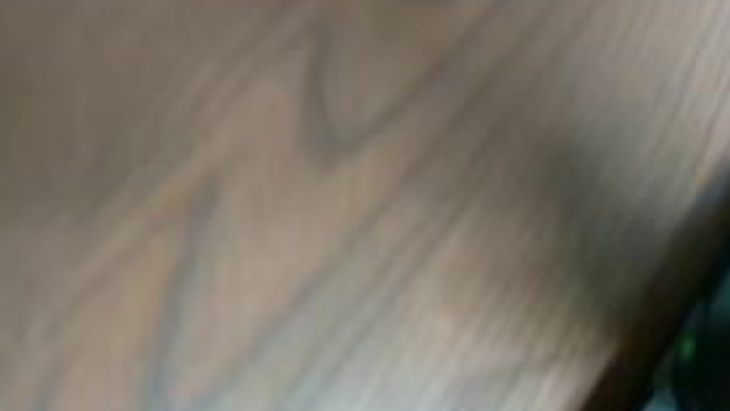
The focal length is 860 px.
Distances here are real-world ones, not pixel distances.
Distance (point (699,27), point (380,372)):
0.238 meters
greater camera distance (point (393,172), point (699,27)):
Point (699,27)
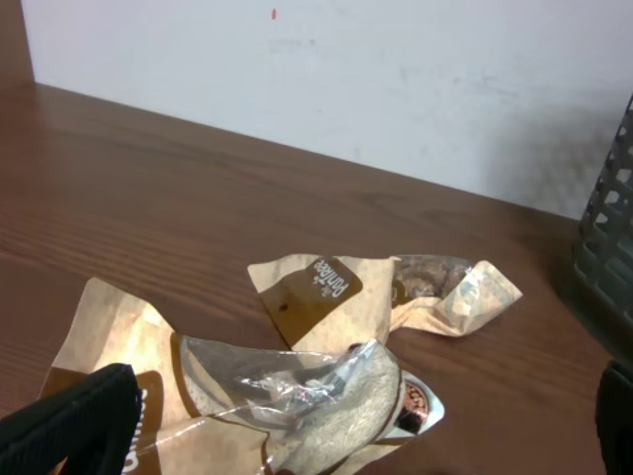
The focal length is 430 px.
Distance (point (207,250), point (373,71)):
0.322 meters
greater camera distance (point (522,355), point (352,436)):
Point (522,355)
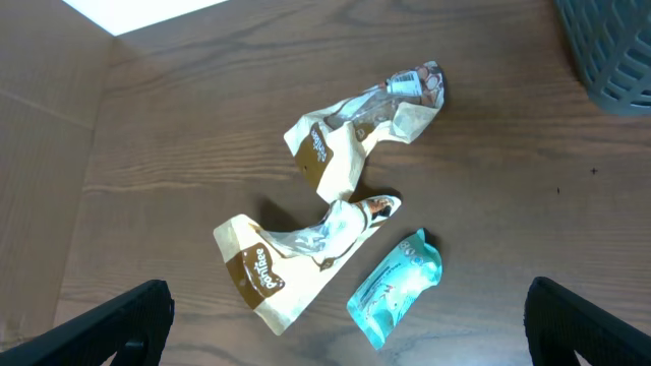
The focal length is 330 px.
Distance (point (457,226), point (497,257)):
0.052 meters
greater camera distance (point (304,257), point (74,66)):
Point (74,66)
